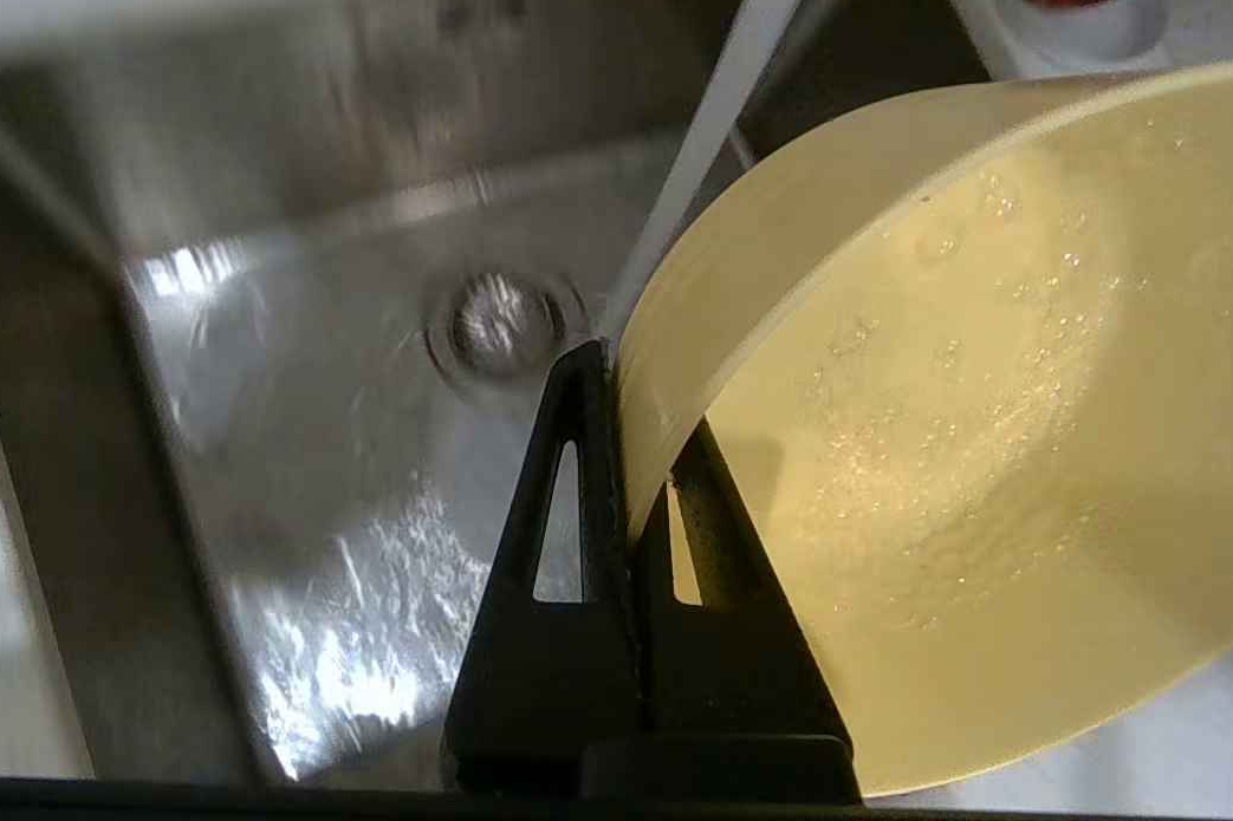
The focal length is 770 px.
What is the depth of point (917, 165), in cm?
8.7
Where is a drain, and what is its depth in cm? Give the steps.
Location: (507, 317)
Edges: (425, 327), (584, 323)
Apparent span = sqrt((584 - 425)^2 + (327 - 323)^2) = 159 px
Real span ≈ 11.4 cm
Distance = focal length * real span / apparent span = 770 * 11.4 / 159 = 55.2 cm
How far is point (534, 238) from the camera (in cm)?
56.5
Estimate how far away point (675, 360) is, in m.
0.103
